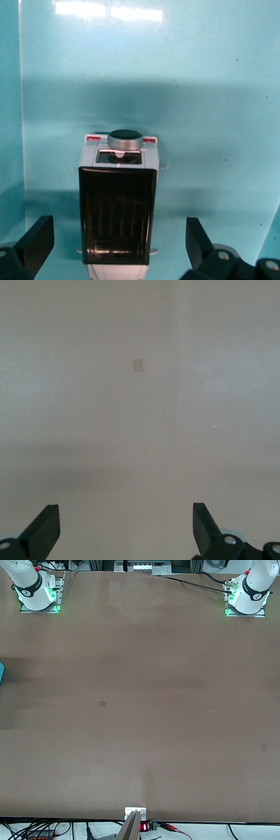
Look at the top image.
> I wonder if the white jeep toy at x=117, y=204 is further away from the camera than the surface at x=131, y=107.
no
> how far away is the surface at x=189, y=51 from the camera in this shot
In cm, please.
approximately 15.2 cm
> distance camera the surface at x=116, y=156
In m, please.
approximately 0.134 m
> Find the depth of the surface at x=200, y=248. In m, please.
approximately 0.115 m
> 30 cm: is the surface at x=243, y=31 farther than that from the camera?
no
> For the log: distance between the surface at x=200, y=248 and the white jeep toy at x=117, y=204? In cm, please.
approximately 5.0 cm
